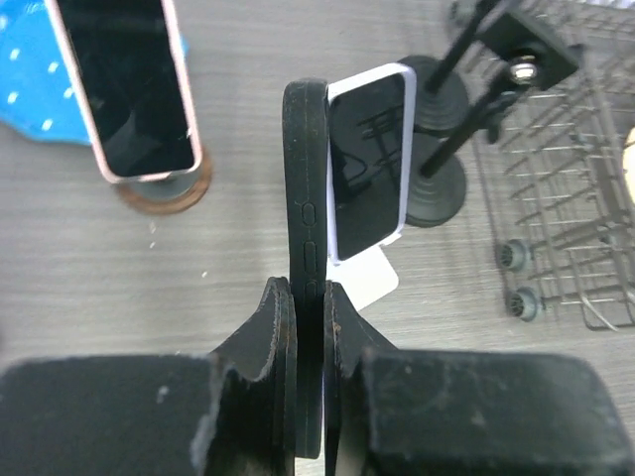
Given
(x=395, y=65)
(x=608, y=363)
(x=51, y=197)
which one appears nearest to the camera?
(x=395, y=65)

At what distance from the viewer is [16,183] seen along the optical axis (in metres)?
0.349

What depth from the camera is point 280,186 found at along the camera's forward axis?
1.313 feet

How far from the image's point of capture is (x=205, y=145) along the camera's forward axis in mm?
398

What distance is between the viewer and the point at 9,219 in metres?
0.339

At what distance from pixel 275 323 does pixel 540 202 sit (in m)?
0.460

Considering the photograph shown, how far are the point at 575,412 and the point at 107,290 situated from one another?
0.370 metres

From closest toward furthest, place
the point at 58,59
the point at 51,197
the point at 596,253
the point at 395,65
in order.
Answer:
the point at 395,65, the point at 51,197, the point at 58,59, the point at 596,253

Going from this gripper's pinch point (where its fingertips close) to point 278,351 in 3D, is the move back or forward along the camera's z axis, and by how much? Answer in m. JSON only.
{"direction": "back", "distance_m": 0.070}

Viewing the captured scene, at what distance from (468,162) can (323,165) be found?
399mm

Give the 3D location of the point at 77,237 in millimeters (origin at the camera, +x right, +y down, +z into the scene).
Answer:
(-215, -2, 346)

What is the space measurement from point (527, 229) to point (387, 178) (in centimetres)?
24.2

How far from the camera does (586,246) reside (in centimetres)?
45.4

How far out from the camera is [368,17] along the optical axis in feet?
1.634

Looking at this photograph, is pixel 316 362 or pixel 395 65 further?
pixel 395 65

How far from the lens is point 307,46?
1.522 feet

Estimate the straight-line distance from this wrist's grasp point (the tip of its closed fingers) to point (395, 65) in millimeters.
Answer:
169

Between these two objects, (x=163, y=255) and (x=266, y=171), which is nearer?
(x=163, y=255)

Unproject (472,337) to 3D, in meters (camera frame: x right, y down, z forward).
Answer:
(0.156, 0.098, 0.391)

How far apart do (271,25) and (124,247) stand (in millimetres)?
311

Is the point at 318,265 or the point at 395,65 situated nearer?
the point at 318,265

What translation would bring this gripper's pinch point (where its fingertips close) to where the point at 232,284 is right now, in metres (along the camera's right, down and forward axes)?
(-0.076, 0.022, 0.211)

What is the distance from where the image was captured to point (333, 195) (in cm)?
27.5

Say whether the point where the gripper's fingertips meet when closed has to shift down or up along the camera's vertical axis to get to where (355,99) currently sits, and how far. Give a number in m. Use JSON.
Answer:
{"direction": "up", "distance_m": 0.105}

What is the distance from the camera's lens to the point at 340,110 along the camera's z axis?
23.7 cm

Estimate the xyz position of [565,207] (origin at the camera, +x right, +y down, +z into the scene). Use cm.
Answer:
(29.7, -3.9, 46.5)

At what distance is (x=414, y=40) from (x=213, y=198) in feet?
1.105
